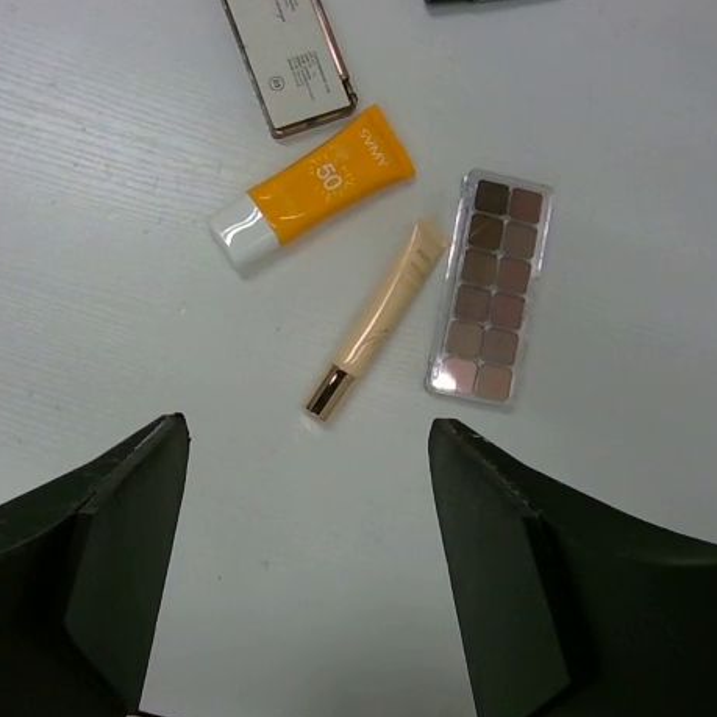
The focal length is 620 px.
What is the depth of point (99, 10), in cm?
34.0
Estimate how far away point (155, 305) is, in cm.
33.5
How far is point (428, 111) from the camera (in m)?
0.354
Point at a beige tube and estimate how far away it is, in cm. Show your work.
Position in the image: (416, 260)
Edges: (316, 417), (437, 226)
Size in pixels = √((437 − 316)² + (417 − 226)²) = 226 px
Real size ≈ 12.5 cm
Depth = focal length × real size / size in pixels = 620 × 12.5 / 226 = 34.3 cm
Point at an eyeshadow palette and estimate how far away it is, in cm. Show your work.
Position in the image: (503, 213)
Edges: (470, 398), (510, 178)
Size in pixels = √((510 − 470)² + (398 − 178)²) = 224 px
Real size ≈ 12.8 cm
Depth = focal length × real size / size in pixels = 620 × 12.8 / 224 = 35.4 cm
